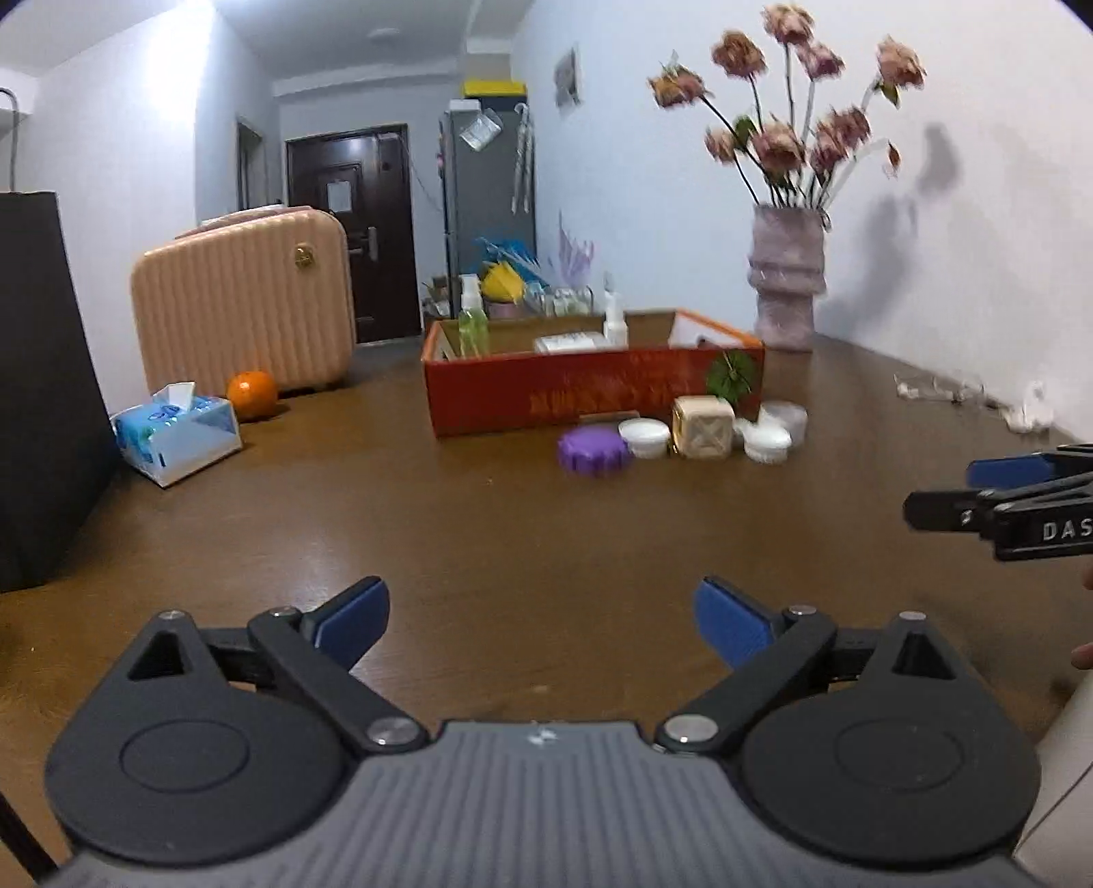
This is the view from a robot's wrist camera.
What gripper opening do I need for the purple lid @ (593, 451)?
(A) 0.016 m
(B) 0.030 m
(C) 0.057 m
(C)
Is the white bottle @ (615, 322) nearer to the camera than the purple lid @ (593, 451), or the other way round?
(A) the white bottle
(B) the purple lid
(B)
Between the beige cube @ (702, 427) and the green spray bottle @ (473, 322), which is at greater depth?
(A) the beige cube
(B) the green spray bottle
(B)
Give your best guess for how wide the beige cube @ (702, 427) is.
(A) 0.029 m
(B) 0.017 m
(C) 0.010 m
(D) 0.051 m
(D)
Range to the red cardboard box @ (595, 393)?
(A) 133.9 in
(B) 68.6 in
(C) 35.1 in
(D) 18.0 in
(D)
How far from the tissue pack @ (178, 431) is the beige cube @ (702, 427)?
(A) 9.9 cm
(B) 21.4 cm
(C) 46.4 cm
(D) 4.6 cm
(C)
